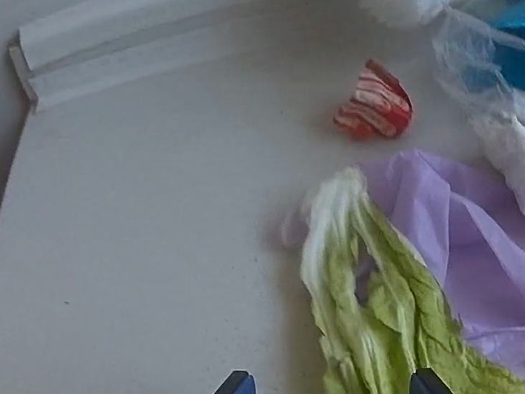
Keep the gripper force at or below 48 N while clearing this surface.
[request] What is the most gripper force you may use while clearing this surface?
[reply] You may use at most 48 N.
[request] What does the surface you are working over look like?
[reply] It is a plain, pale whitish-grey surface with a raised ledge along its far left edge.
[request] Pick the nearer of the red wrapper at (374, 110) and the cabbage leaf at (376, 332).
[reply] The cabbage leaf
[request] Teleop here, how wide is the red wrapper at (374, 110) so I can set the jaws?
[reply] 37 mm
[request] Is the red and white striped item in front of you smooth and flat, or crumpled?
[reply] It is crumpled.
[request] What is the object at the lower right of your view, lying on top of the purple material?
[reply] It is a wilted green and white leaf that looks like cabbage.
